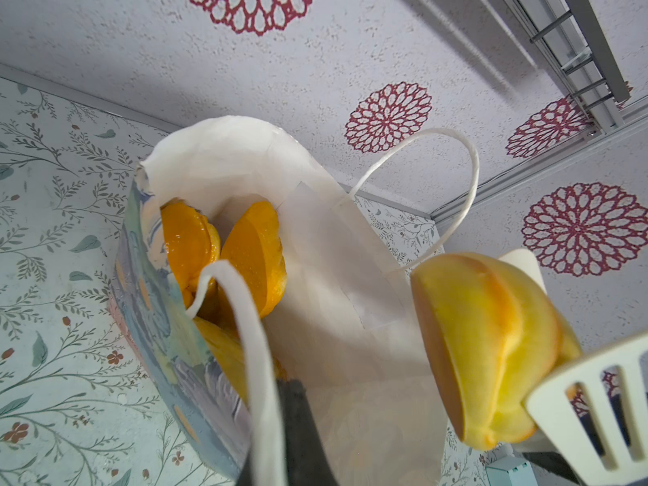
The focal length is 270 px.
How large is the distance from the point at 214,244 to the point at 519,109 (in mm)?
710

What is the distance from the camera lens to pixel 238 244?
0.229 m

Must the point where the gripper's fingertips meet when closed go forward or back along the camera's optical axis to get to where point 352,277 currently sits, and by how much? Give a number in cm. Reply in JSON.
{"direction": "forward", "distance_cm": 13.9}

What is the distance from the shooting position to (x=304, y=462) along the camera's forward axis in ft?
0.201

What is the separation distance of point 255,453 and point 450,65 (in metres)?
0.599

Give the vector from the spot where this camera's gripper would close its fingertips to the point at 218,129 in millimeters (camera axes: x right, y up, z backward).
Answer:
(-53, 117, -70)

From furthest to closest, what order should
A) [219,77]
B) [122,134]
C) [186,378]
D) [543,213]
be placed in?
[543,213] → [219,77] → [122,134] → [186,378]

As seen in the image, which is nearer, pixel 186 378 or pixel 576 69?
pixel 186 378

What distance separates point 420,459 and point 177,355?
0.493 feet

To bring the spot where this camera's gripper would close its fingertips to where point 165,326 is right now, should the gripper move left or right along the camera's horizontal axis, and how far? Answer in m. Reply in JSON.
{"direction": "left", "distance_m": 0.072}

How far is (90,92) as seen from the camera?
38.4cm

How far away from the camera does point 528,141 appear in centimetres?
75.3

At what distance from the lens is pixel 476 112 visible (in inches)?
24.36

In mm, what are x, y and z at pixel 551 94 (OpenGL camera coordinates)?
(455, 284, -622)

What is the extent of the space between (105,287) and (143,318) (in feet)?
0.656

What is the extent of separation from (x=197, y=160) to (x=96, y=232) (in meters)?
0.248

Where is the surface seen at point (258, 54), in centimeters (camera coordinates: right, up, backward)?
(-10.4, 27.3, -40.6)

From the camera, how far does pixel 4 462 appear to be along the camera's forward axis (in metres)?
0.202

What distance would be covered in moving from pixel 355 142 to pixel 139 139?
43.3 cm

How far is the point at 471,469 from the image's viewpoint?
58.8cm

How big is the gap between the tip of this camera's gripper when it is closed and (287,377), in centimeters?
22.4

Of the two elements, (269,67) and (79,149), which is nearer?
(79,149)

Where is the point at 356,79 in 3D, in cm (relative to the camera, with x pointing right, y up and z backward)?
(5.2, 26.9, -48.6)

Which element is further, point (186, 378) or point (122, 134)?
point (122, 134)

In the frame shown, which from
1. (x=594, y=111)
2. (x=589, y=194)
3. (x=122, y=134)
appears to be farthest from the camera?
(x=589, y=194)

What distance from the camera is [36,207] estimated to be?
280 millimetres

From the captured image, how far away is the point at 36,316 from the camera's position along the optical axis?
0.248 m
